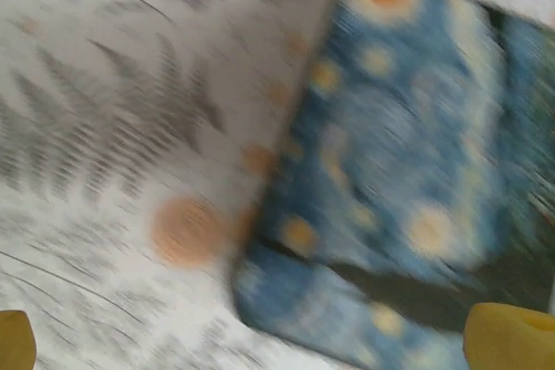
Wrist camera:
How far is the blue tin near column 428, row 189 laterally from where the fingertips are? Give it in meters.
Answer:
0.076 meters to the right, roughly.
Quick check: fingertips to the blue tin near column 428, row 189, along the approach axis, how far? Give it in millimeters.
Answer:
About 89 millimeters along the axis.
